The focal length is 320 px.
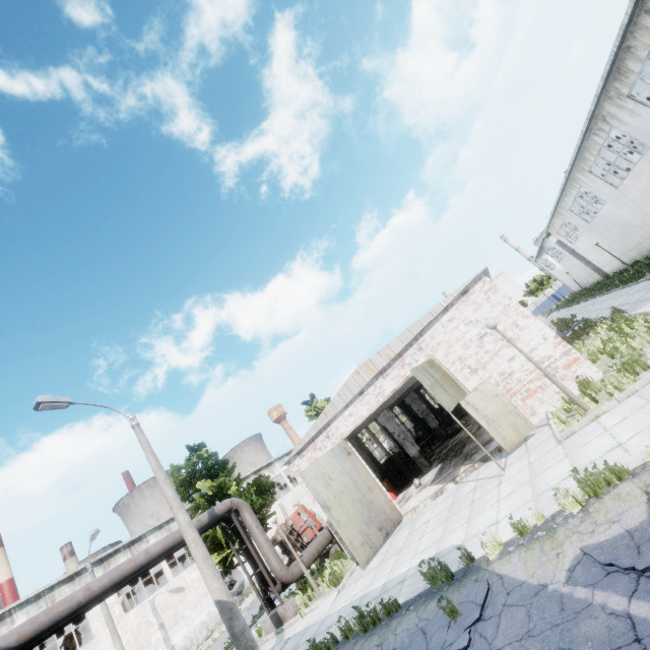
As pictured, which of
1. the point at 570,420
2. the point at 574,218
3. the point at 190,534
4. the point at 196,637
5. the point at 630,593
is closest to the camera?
the point at 630,593

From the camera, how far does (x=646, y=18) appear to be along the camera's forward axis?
1128 centimetres

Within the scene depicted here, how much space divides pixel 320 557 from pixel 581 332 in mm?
18998

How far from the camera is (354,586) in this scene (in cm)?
1084

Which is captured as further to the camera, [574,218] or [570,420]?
[574,218]

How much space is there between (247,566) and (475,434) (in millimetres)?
28815

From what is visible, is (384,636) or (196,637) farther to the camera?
(196,637)

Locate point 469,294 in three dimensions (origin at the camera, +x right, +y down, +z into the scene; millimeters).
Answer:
(5462, -1169, 12266)

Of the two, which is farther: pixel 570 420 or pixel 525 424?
pixel 525 424

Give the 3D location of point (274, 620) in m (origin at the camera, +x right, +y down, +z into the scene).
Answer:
(-2.05, 12.01, 13.23)

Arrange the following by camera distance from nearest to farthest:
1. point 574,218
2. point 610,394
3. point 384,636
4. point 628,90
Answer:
point 384,636 < point 610,394 < point 628,90 < point 574,218

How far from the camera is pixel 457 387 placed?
12.2 meters

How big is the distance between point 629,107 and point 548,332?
496 inches

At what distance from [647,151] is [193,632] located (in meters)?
43.9

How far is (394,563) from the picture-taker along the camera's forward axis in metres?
9.95

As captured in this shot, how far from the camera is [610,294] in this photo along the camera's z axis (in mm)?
24453

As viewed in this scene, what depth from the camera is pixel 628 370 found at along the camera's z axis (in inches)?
344

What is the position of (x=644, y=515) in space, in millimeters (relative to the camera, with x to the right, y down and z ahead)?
(4327, 2579, 4402)

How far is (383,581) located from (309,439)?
22.4 feet

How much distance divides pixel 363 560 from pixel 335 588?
6.34 feet

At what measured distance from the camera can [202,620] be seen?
88.9ft

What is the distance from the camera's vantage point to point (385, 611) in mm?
7328

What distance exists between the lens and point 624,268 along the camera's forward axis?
2948 cm
